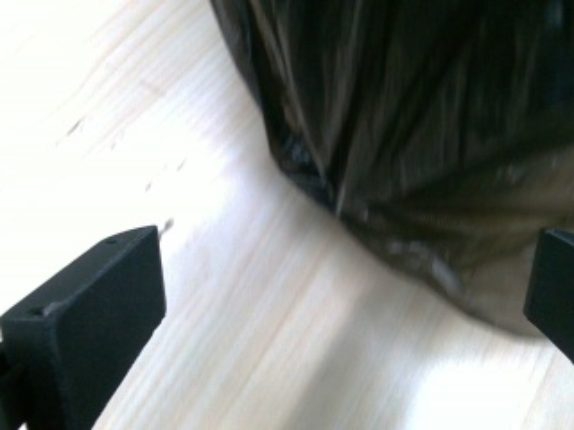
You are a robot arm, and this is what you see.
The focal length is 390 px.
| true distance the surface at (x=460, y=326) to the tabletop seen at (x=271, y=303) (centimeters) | 8.7 |
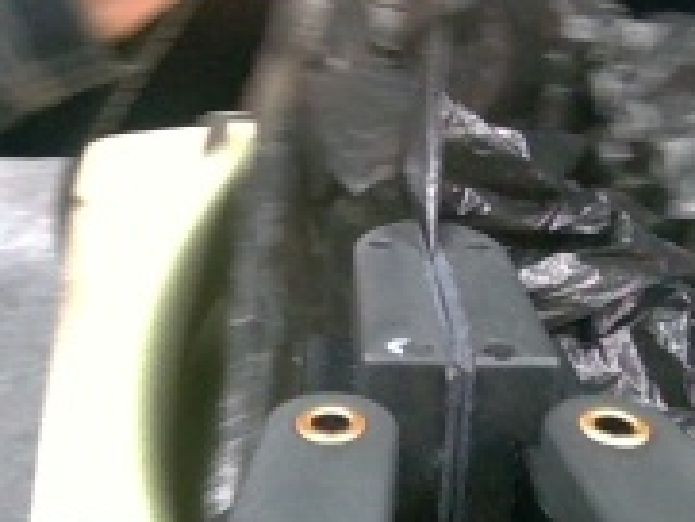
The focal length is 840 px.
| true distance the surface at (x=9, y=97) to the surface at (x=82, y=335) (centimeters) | 13.4 |
